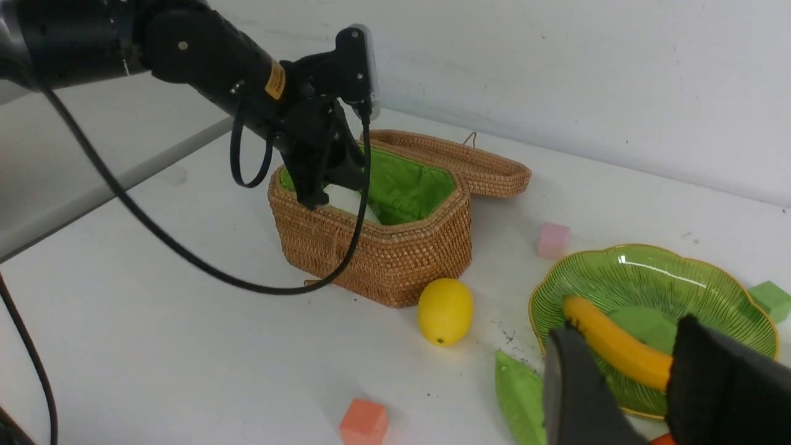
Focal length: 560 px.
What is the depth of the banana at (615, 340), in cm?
59.2
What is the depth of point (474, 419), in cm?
58.4
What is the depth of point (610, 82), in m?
0.86
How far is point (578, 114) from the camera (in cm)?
92.6
